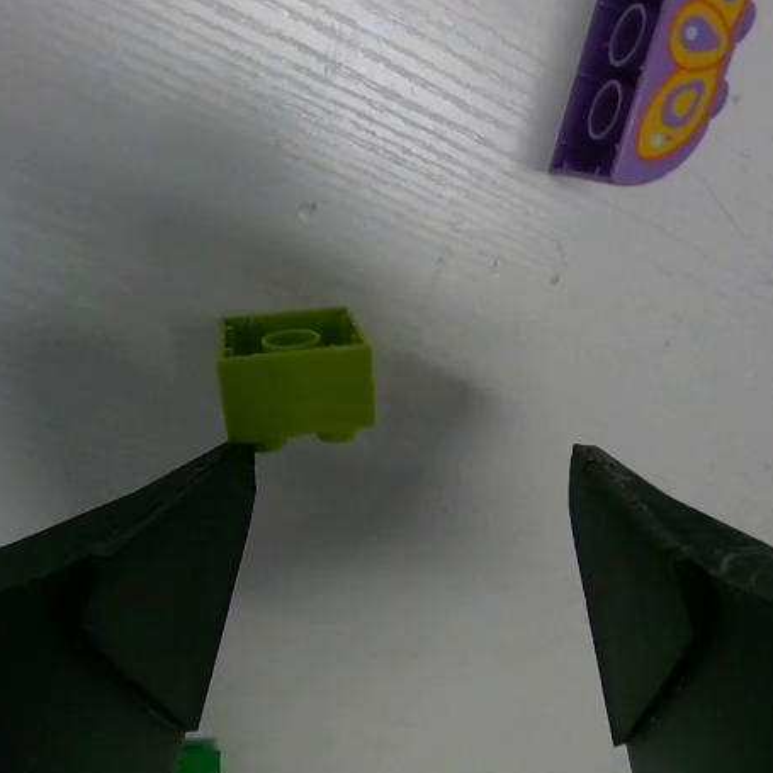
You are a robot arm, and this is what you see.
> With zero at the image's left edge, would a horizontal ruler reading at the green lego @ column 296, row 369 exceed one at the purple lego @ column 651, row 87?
no
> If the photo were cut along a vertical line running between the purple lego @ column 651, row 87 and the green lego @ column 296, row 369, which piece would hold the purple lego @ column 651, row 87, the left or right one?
right
